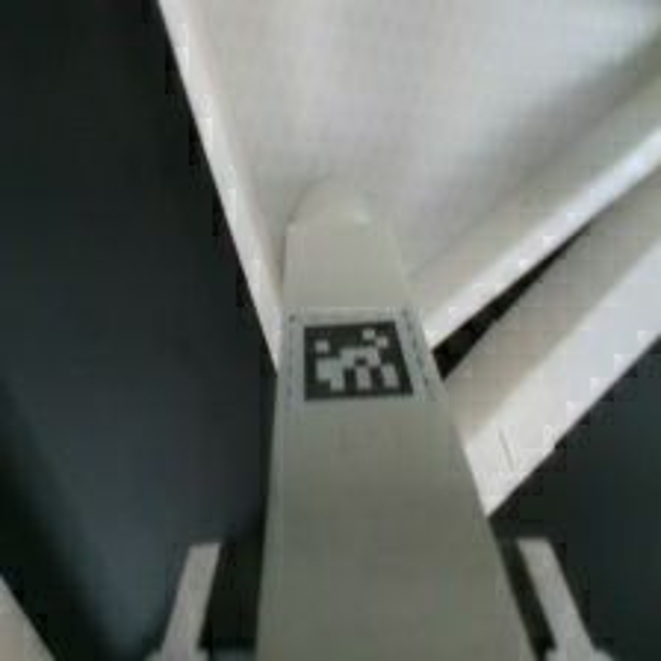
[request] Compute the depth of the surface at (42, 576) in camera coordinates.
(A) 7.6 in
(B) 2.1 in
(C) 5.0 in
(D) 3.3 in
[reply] (A)
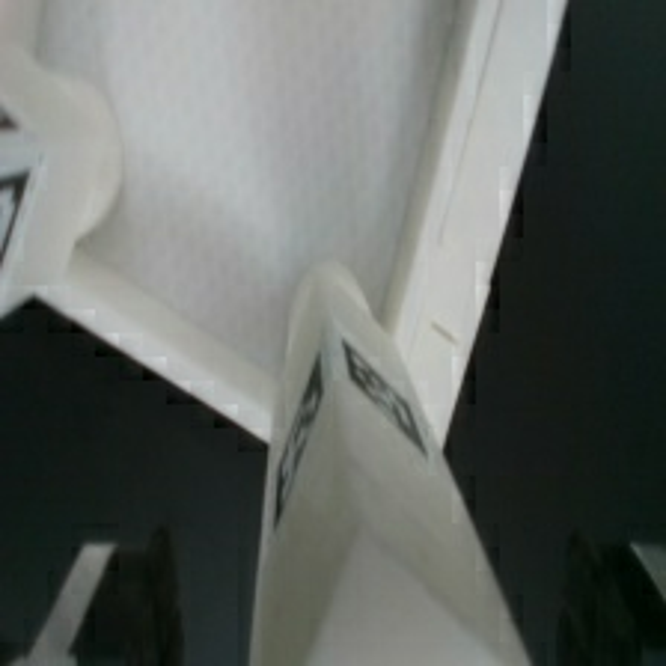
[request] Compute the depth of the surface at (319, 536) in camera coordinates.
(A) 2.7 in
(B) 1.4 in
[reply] (A)
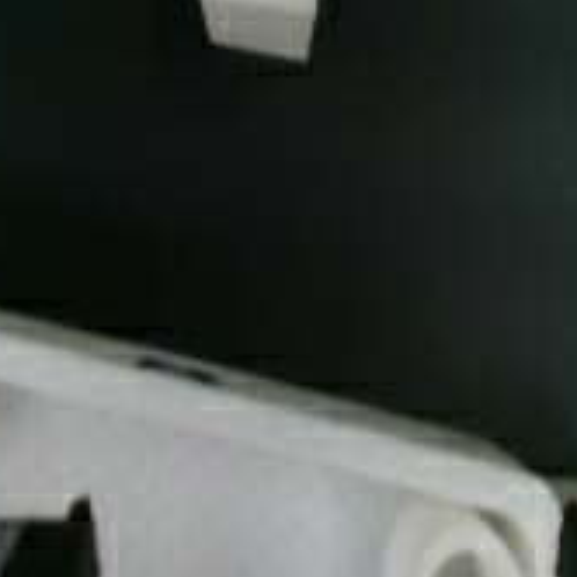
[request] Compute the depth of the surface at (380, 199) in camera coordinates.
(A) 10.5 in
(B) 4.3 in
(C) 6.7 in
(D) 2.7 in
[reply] (C)
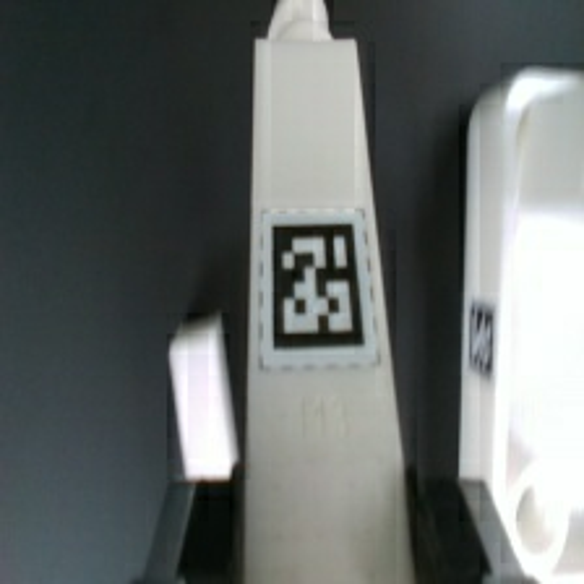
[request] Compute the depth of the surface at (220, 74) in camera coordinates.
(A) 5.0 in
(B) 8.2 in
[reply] (B)
